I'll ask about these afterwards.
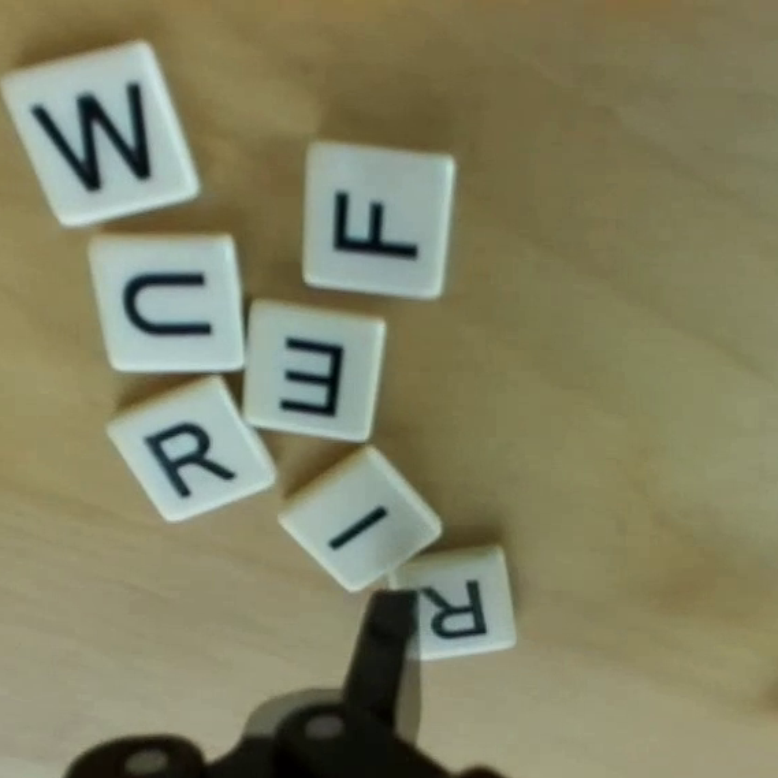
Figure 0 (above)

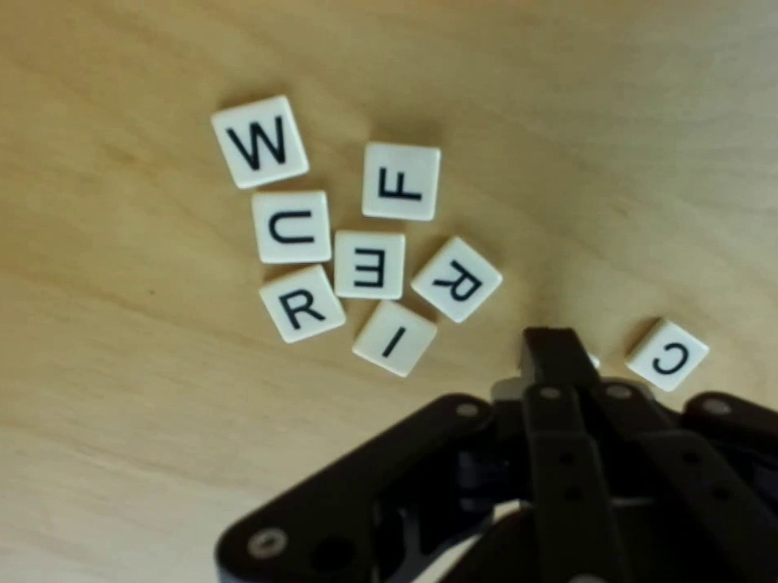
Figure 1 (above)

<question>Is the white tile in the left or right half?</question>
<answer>left</answer>
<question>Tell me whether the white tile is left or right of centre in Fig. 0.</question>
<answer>left</answer>
